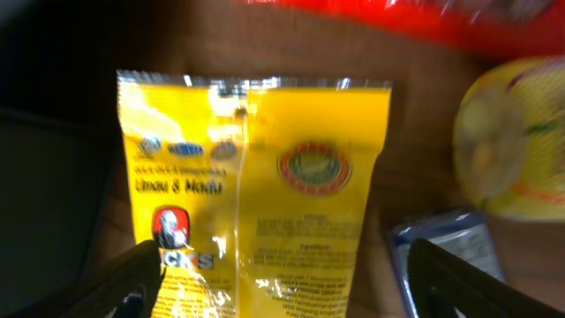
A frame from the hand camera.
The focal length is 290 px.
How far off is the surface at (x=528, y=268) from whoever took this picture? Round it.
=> 0.13 m
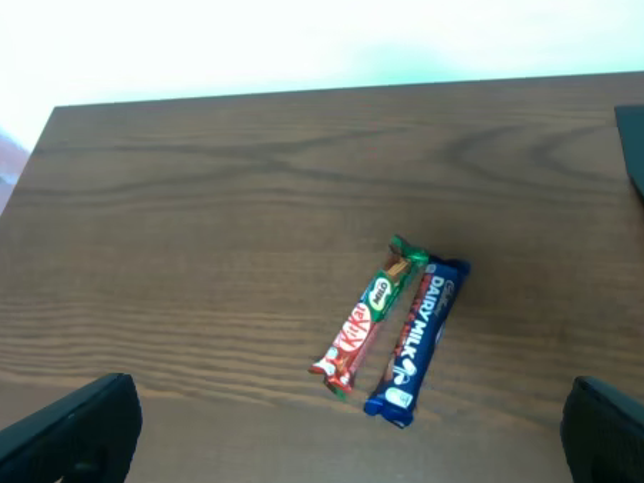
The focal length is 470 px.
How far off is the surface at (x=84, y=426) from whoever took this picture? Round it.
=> 0.08 m
